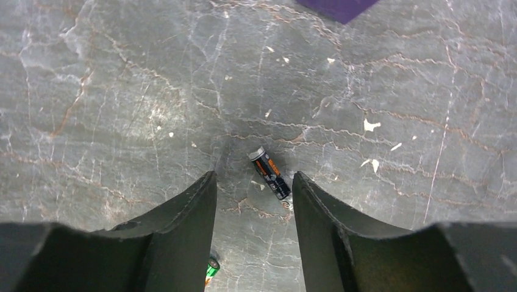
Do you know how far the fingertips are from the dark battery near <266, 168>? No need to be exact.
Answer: 8 mm
